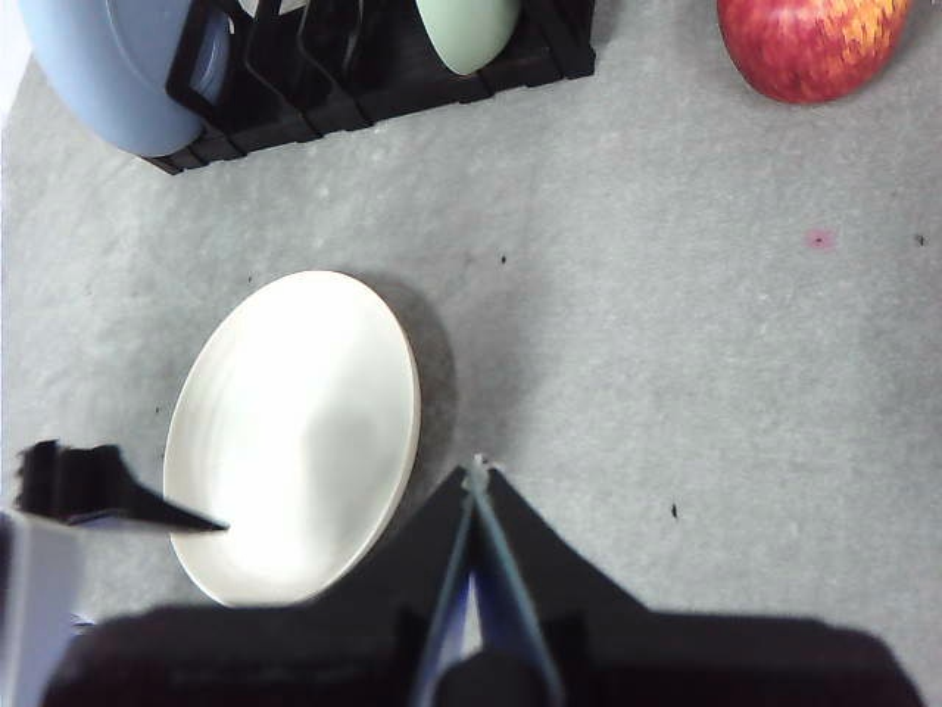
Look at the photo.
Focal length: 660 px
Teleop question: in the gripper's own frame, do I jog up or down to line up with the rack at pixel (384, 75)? up
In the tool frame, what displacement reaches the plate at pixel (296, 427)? left by 0.118 m, down by 0.126 m, forward by 0.262 m
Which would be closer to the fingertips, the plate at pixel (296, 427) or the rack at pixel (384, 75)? plate
